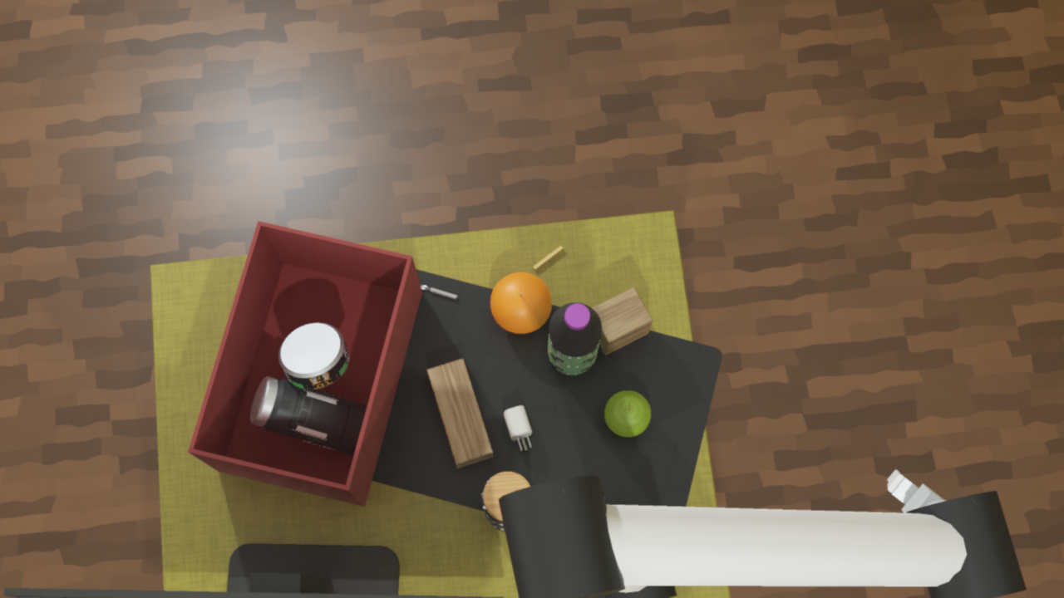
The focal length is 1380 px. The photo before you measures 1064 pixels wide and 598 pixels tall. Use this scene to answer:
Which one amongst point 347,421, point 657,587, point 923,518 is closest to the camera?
point 923,518

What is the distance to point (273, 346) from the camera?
185.9 cm

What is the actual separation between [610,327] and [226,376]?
19.41 inches

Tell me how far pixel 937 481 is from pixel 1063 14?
1.007 meters

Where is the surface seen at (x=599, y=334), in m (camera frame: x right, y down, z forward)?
(0.084, 0.044, 1.717)

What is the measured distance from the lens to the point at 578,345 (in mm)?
1702

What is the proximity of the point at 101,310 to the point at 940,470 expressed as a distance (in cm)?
161.3

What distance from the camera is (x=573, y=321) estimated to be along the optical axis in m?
1.660

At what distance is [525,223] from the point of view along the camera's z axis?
2689mm

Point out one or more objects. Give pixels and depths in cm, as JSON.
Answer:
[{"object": "can", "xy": [313, 355], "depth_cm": 173.4}, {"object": "block", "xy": [623, 321], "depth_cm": 179.5}]

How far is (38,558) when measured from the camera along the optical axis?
2.518 metres

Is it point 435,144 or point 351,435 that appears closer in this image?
point 351,435

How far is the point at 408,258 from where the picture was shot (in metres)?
1.718

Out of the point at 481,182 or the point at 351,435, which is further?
the point at 481,182

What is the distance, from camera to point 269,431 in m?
1.829

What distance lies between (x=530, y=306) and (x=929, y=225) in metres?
1.190

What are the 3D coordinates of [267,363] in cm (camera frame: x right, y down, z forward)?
(-35.6, 8.7, 185.3)

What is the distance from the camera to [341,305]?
1875 mm
